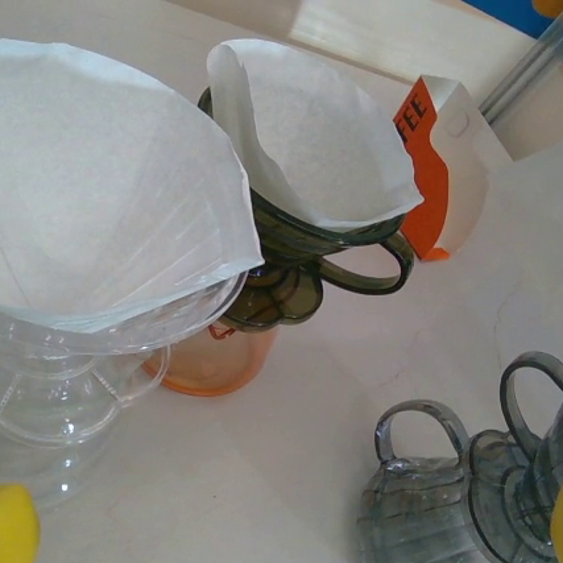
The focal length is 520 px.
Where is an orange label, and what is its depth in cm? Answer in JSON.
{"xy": [414, 119], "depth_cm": 49.6}
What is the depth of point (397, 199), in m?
0.230
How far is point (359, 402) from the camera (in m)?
0.390
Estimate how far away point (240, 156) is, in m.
0.201
